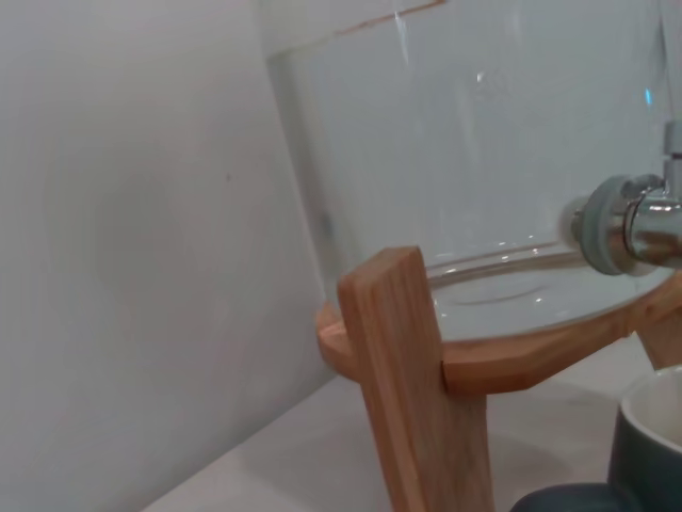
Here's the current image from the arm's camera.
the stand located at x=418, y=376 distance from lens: 209 millimetres
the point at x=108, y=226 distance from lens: 357 millimetres
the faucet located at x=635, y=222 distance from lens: 202 millimetres
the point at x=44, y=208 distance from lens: 332 millimetres
